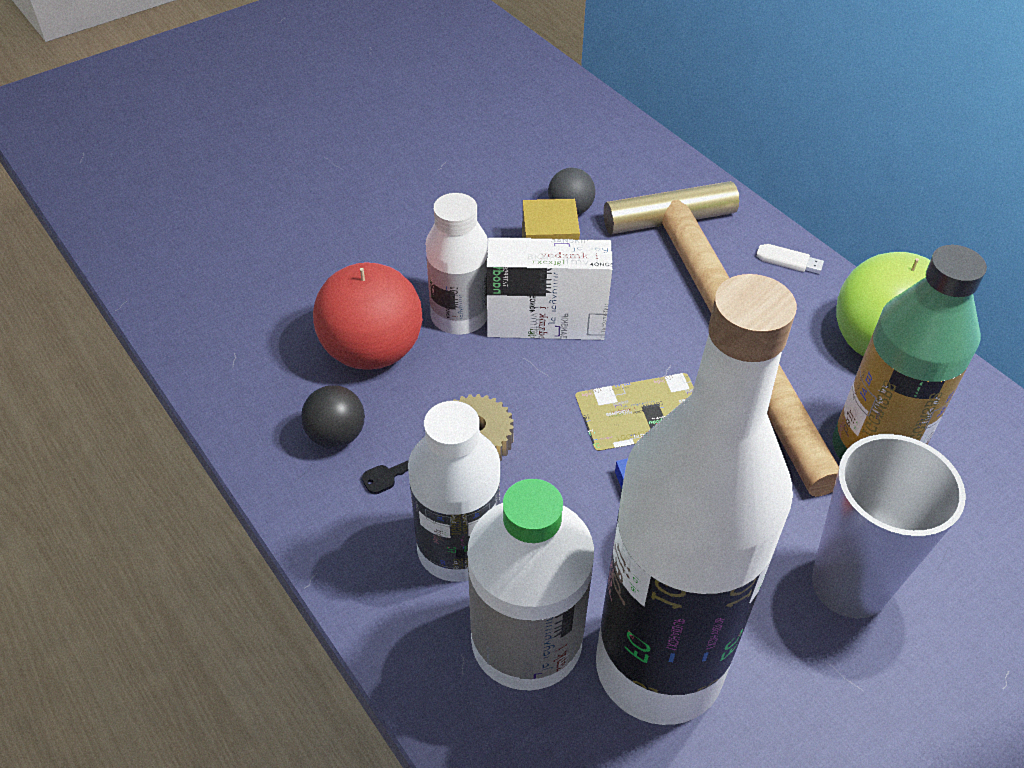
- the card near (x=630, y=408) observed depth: 74.1cm
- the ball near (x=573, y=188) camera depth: 84.8cm
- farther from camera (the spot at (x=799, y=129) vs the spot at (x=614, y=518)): the spot at (x=799, y=129)
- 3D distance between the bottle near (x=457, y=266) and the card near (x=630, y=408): 15.9cm
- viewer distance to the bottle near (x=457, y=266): 73.5cm
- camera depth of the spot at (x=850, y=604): 62.3cm
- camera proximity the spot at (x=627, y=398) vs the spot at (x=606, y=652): the spot at (x=606, y=652)
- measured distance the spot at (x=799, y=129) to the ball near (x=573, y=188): 46.4cm
